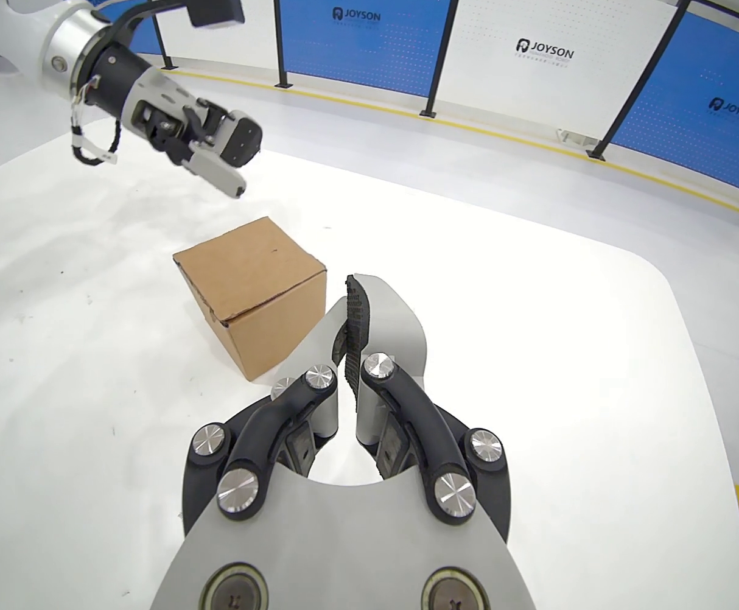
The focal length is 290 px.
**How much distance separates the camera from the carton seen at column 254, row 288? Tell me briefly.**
Approximately 0.190m.

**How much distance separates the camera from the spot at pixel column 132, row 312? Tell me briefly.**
Approximately 0.260m.

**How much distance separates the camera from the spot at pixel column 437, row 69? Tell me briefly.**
Approximately 2.182m.

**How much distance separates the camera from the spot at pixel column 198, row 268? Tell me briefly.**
Approximately 0.197m.

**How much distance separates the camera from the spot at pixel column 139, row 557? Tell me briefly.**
Approximately 0.158m.

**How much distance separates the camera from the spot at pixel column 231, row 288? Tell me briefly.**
Approximately 0.188m.

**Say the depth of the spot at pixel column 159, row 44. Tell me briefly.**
2.475m or so.

